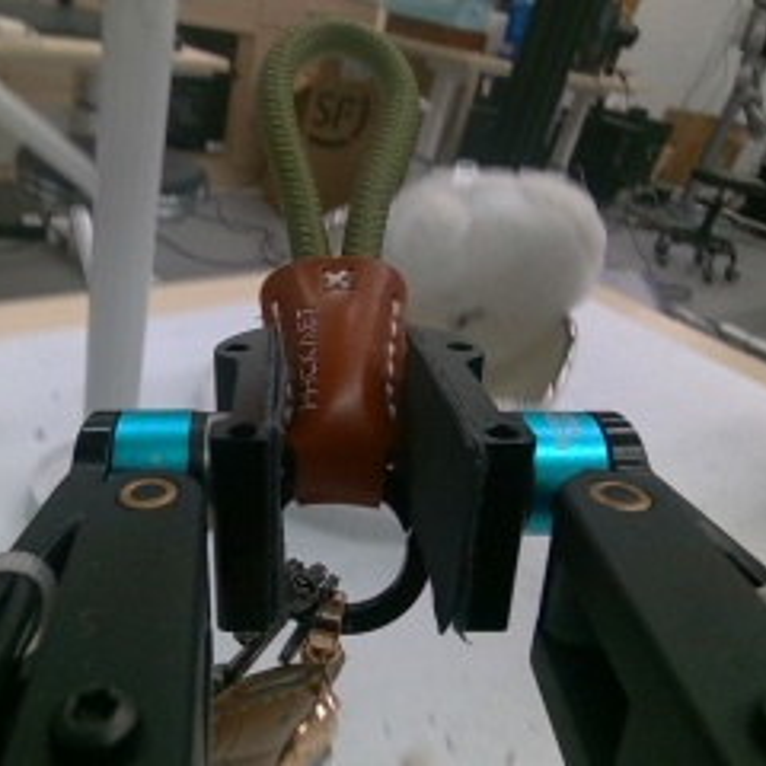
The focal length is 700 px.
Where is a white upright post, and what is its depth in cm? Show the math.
Position in the image: (132, 205)
Endpoints: (94, 205), (158, 209)
Size in pixels = √((158 − 94)² + (209 − 205)²) = 64 px
Real size ≈ 2.0 cm
Distance from the camera = focal length × real size / size in pixels = 700 × 2.0 / 64 = 21.9 cm
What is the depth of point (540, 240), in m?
0.27
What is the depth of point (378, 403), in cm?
10.0
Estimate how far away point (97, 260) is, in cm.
23.1
